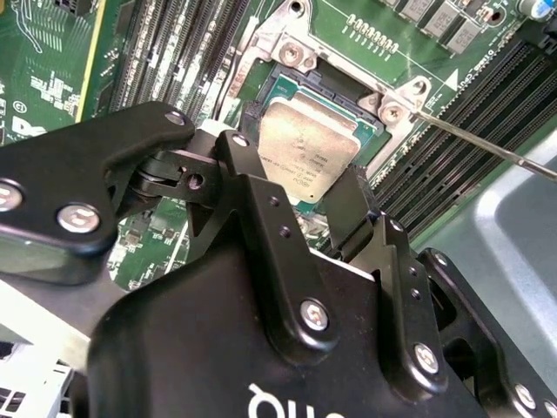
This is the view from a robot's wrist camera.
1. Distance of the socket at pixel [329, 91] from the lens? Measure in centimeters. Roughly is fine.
Approx. 14 cm.
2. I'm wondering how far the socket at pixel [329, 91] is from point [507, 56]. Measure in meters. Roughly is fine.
Approx. 0.07 m.
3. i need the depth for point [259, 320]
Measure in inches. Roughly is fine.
Approx. 3 in.
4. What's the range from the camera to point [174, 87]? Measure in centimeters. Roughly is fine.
Approx. 14 cm.
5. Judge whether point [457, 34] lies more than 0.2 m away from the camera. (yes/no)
No.
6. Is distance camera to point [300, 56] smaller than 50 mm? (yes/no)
No.
